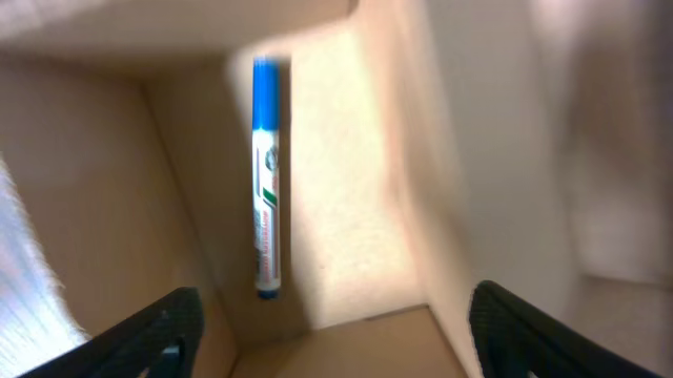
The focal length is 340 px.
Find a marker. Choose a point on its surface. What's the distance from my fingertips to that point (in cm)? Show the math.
Where the fingertips would meet: pixel (332, 312), depth ≈ 9.5 cm
Marker: pixel (265, 72), depth ≈ 19.2 cm
Forward = object depth - fingertip depth = 19.2 - 9.5 = 9.7 cm
Right of the fingertips ≈ -3.8 cm
Down from the fingertips ≈ -10.0 cm
Total distance = sqrt(forward^2 + right^2 + down^2) = sqrt(9.7^2 + (-3.8)^2 + (-10.0)^2) = 14.4 cm
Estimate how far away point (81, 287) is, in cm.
13.0
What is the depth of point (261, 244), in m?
0.211
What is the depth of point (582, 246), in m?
0.205
